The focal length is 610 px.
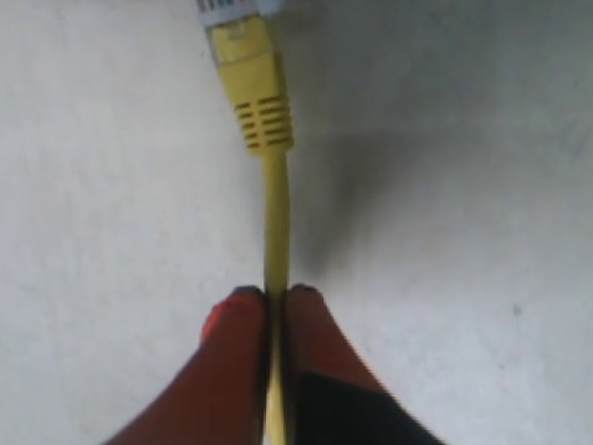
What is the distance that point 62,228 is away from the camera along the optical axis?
6.21 inches

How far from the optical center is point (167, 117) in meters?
0.141

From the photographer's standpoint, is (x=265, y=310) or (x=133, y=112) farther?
(x=133, y=112)

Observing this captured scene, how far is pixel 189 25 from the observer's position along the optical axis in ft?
0.436

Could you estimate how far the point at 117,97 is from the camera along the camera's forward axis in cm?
14.3

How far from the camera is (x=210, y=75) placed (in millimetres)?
135

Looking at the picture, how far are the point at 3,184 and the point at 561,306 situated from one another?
13.7 centimetres

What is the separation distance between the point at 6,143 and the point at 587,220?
13.6cm

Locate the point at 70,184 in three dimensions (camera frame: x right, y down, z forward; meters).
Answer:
(-0.057, -0.010, 0.153)

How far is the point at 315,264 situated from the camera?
141 millimetres

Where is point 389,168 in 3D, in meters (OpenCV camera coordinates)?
(0.020, -0.011, 0.130)

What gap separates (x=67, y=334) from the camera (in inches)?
6.59

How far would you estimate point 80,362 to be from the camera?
16.9 centimetres

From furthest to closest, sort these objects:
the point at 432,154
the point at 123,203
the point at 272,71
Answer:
the point at 123,203 > the point at 432,154 > the point at 272,71

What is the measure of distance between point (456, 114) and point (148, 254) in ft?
0.266

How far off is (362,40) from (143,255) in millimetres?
75

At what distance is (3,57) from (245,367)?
10.8cm

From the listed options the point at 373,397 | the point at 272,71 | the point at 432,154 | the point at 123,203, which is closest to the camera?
the point at 373,397

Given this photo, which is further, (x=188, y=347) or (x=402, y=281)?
(x=188, y=347)

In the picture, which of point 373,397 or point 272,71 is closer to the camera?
point 373,397

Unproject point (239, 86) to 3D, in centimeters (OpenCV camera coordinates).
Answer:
(-1.0, -2.4, 10.5)

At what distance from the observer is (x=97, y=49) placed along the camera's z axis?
0.461 feet

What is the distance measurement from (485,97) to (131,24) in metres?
0.080
